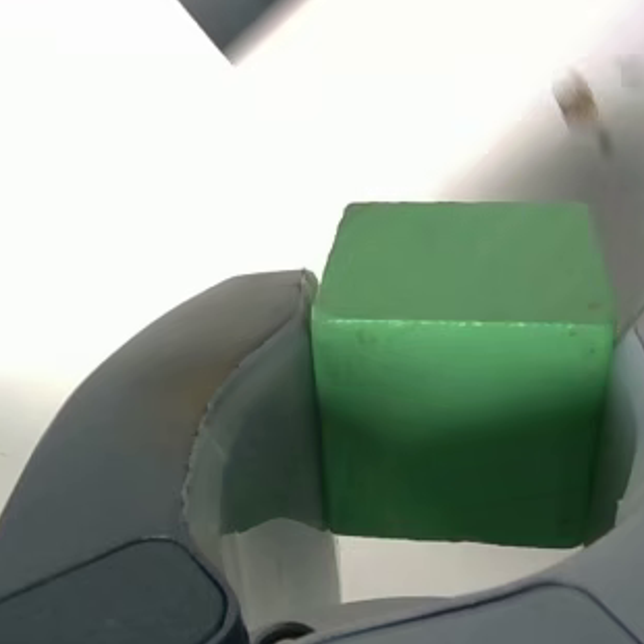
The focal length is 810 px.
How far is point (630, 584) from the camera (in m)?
0.062
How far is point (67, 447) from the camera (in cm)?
8.7
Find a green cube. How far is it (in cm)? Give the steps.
Location: (462, 316)
Edge pixels: (316, 374), (607, 374)
Size in pixels = 607 - 316 = 291 px
True size ≈ 3.6 cm
Depth = focal length · true size / size in pixels = 810 · 3.6 / 291 = 10.0 cm
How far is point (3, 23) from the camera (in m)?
0.255
